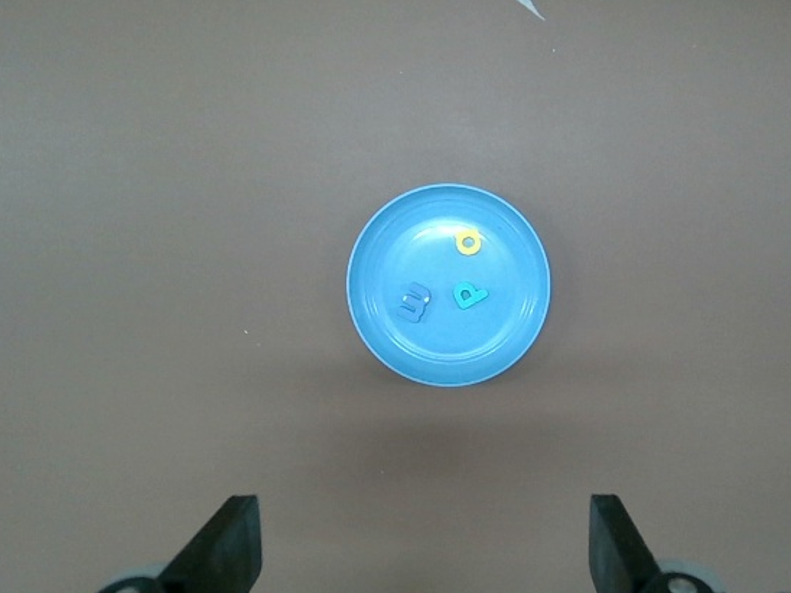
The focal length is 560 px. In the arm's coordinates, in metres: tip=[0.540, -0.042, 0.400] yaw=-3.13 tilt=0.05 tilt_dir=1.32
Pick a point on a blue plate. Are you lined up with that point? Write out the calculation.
Blue plate: at (449, 274)
Spot straight below the gripper: (456, 305)
Gap right in the image: about -0.008 m
Gap up in the image: about 0.031 m
Image right, in the arm's axes = (cos(yaw), sin(yaw)) = (cos(-3.13), sin(-3.13)) = (-1.000, -0.012)
Image up, in the arm's axes = (-sin(yaw), cos(yaw)) = (0.012, -1.000)
Move = gap right * image right + gap up * image up = -0.008 * (-1.000, -0.012) + 0.031 * (0.012, -1.000) = (0.008, -0.031) m
Target = tip + move = (0.540, -0.042) + (0.008, -0.031) = (0.548, -0.073) m
Length of the move = sqrt(0.008^2 + (-0.031)^2) = 0.032 m
Lined up (within 0.02 m)? 0.032 >= 0.02, so no
